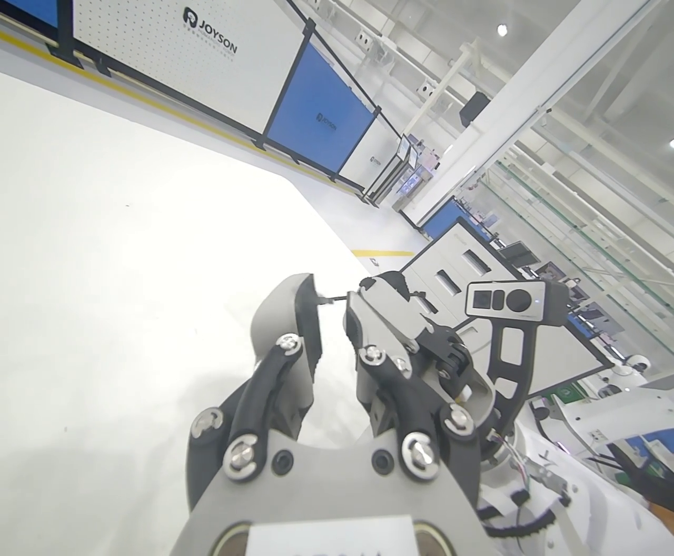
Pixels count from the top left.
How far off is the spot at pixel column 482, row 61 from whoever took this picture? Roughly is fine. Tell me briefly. Maybe 3.7 m.
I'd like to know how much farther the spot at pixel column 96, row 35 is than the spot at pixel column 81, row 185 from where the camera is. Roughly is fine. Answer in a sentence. I'd say 1.1 m.
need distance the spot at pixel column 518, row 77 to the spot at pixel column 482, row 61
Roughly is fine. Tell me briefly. Looks like 1.7 m.
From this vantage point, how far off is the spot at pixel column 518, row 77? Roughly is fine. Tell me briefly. Depth: 2.6 m.
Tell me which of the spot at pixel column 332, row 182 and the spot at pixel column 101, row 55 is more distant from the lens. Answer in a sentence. The spot at pixel column 332, row 182 lies farther out.
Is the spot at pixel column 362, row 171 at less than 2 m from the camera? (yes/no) No
